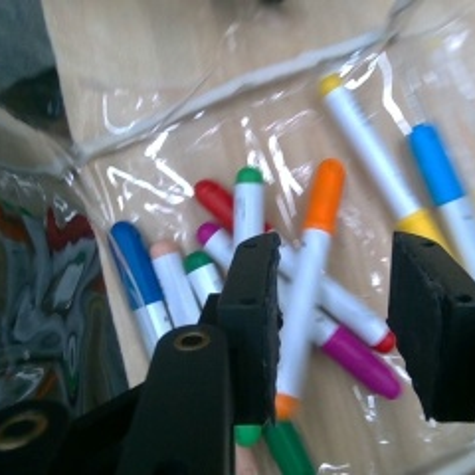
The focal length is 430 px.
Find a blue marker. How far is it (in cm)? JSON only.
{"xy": [145, 297], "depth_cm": 22.0}
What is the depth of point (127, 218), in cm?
23.9
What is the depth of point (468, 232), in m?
0.231
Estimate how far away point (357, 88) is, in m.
0.253
